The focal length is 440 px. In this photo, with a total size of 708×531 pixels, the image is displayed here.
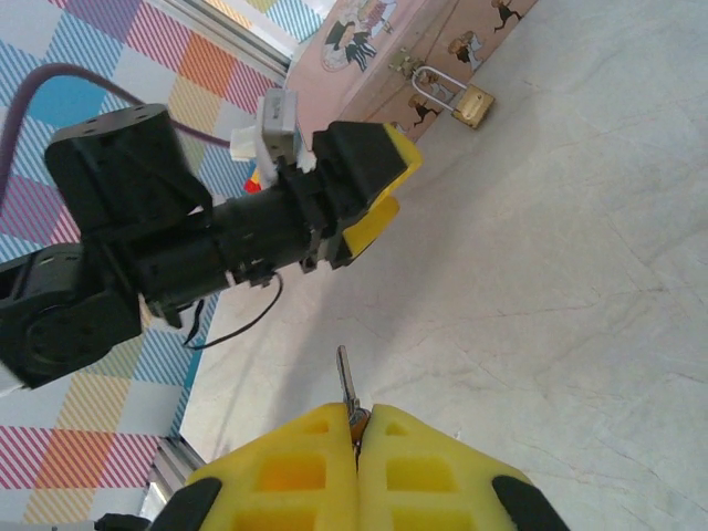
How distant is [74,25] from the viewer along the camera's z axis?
2.168 ft

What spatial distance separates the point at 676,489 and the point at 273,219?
257 mm

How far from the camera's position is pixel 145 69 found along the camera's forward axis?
72.3 centimetres

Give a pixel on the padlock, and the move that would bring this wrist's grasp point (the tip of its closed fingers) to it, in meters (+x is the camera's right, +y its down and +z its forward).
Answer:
[475, 105], offset (0.106, -0.172, 0.276)

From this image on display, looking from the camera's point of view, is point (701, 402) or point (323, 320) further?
point (323, 320)

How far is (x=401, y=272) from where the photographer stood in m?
0.403

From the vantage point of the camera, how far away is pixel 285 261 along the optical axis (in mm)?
294

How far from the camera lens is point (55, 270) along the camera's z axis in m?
0.253

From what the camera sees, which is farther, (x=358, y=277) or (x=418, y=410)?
(x=358, y=277)

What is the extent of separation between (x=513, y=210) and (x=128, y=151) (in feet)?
0.855

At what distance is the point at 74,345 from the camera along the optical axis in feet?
0.808

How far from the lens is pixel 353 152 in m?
0.270

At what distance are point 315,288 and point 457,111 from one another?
245 mm

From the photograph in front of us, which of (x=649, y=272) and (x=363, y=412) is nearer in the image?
(x=363, y=412)

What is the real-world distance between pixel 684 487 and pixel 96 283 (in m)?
0.325

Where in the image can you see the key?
(345, 382)

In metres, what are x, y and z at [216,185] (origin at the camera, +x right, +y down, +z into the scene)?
(-0.244, -0.151, 0.800)

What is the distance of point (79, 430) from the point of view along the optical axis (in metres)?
0.668

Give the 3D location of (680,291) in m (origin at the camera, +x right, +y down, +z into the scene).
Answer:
(0.178, 0.013, 0.230)
